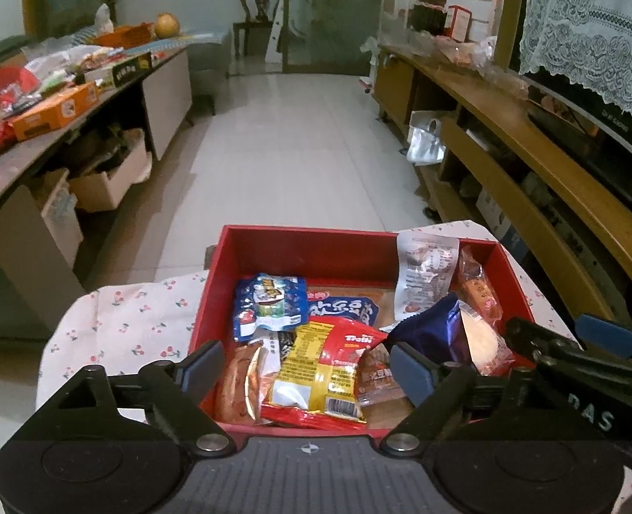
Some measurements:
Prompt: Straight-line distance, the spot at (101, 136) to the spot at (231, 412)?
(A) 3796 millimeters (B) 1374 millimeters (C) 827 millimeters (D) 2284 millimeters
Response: C

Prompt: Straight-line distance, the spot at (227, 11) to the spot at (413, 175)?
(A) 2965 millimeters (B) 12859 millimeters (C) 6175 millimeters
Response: A

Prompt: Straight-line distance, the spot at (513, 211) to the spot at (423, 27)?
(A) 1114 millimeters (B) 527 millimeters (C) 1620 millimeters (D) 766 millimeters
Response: A

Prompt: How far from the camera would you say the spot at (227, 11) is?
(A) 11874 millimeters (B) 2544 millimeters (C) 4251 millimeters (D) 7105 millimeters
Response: B

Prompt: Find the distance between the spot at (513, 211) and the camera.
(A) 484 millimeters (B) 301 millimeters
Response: A

